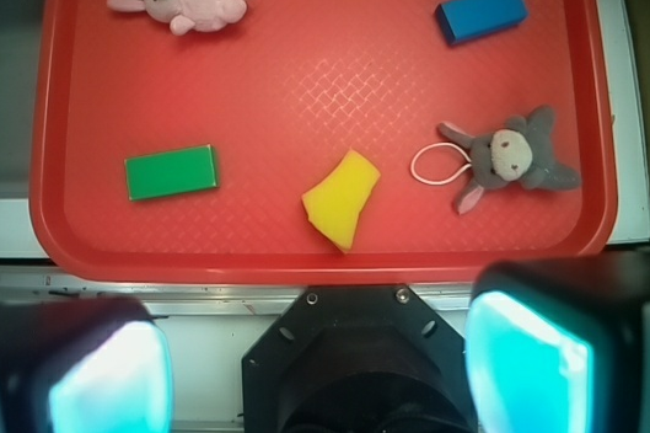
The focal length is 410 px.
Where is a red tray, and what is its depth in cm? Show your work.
Location: (317, 257)
Edges: (38, 79), (605, 79)
Size in pixels = 605 - 38 = 567 px
True size: about 41.3 cm
Distance from the camera = focal length * true size / size in pixels = 410 * 41.3 / 567 = 29.9 cm
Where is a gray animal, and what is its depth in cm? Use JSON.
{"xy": [509, 156], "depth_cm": 25.9}
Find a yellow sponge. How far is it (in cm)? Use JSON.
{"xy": [343, 198], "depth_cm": 26.0}
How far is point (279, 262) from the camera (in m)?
0.276
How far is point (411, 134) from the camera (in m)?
0.293
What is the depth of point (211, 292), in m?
0.280
